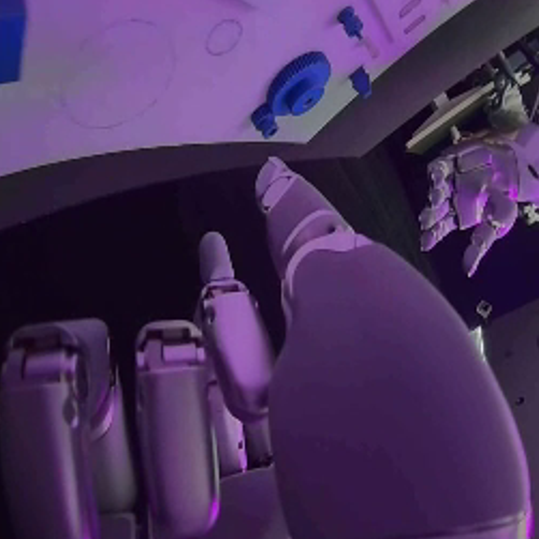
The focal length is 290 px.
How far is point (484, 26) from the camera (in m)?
0.316
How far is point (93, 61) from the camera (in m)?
0.099
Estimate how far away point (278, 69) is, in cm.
20.3
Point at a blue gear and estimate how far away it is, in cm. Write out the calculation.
Location: (301, 82)
Edge pixels: (273, 112), (326, 59)
Apparent span = √((326 - 273)² + (112 - 59)²) = 75 px
Physical span ≈ 5.9 cm
Depth = focal length · physical span / apparent span = 290 · 5.9 / 75 = 22.8 cm
